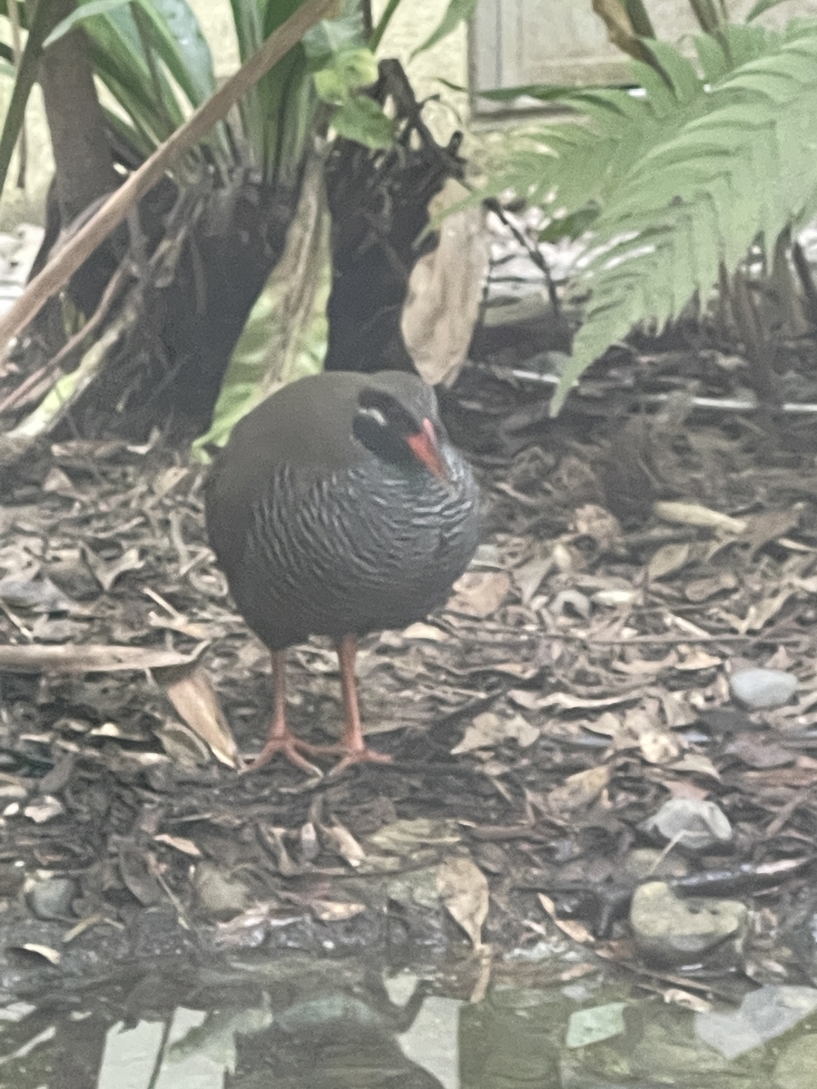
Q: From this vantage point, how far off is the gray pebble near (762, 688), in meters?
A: 1.453 m
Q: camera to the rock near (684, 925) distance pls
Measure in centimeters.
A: 133.1 cm
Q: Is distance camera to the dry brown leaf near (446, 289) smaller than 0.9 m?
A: no
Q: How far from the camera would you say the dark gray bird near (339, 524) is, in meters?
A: 1.394 m
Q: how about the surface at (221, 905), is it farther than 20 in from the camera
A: yes
